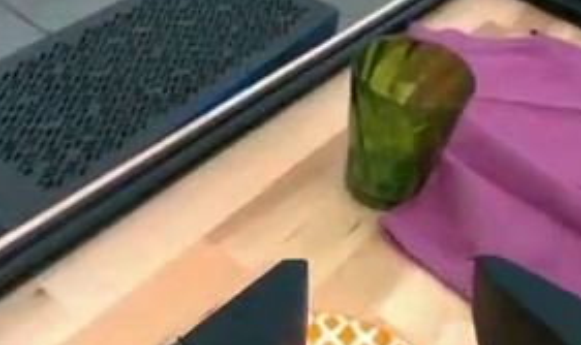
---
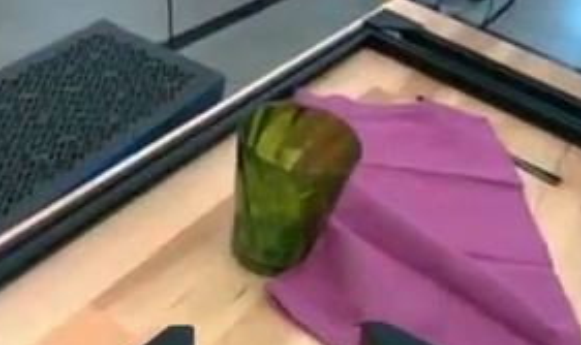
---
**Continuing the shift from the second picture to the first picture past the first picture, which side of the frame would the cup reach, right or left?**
Right

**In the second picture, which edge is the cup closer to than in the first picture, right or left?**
Left

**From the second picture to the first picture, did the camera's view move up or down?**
Down

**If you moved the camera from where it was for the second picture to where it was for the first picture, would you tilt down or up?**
Down

